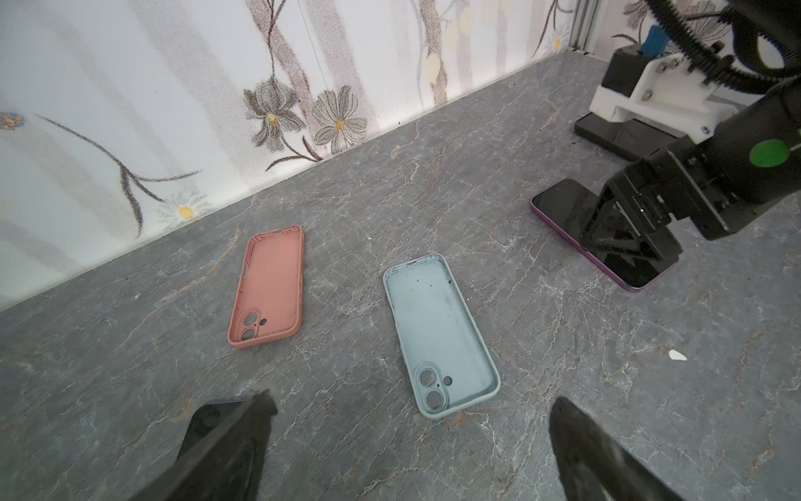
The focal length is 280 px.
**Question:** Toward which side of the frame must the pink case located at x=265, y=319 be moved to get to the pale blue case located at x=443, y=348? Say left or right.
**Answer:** Right.

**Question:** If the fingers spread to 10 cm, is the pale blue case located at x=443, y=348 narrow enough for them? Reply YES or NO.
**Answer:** YES.

